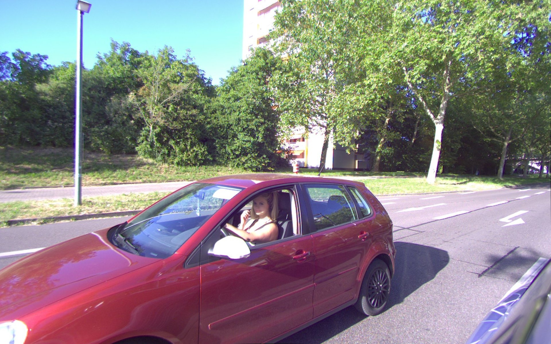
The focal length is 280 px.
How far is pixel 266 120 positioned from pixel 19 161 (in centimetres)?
1607

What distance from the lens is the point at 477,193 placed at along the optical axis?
18.7 meters

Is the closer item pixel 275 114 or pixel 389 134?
pixel 275 114

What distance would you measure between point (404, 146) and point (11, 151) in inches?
1613

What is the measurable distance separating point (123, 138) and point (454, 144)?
42.3 meters

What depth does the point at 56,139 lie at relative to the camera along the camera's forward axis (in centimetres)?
1751

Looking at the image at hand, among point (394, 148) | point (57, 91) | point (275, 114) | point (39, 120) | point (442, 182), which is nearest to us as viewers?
point (39, 120)

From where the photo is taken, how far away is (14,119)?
17.2 metres

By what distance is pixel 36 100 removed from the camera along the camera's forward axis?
17733 mm

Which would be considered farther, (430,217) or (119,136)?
(119,136)

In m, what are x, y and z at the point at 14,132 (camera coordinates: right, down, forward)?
(-15.39, -2.10, 17.05)

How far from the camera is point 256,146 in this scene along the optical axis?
22565mm

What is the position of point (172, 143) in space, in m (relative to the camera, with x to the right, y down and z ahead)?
(-6.76, -1.68, 19.36)

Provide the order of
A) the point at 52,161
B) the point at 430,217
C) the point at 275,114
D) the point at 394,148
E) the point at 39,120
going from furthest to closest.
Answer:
the point at 394,148 → the point at 275,114 → the point at 39,120 → the point at 52,161 → the point at 430,217

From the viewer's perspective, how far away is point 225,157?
2178cm

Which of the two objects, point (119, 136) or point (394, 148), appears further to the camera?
point (394, 148)

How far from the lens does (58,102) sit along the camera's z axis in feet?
63.4

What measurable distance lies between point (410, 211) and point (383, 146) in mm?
27284

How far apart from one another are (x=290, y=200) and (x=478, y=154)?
57.5 m

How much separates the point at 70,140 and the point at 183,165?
23.4 ft

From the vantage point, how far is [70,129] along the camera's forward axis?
17758 mm

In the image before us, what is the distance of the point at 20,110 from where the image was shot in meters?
17.6

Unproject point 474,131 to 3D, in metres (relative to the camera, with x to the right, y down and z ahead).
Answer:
(33.70, -5.96, 47.46)
